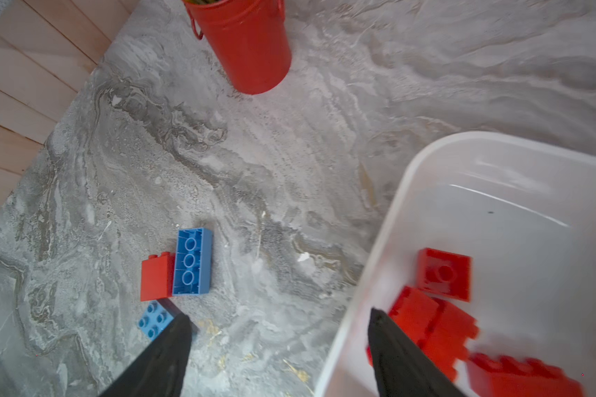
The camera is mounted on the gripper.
Q1. Where is the red pencil cup relative to my fingertips, in my own frame? Measure in centimetres.
A1. Your fingertips get to the red pencil cup if you move the hand 3.1 cm left, 11.9 cm up and 21.3 cm forward.

Q2. How far left or right should I steer the arm to line up with the blue brick at (193, 243)? Measure in centimetres.
A2. The lateral shift required before the jaws line up with the blue brick at (193, 243) is 9.0 cm left.

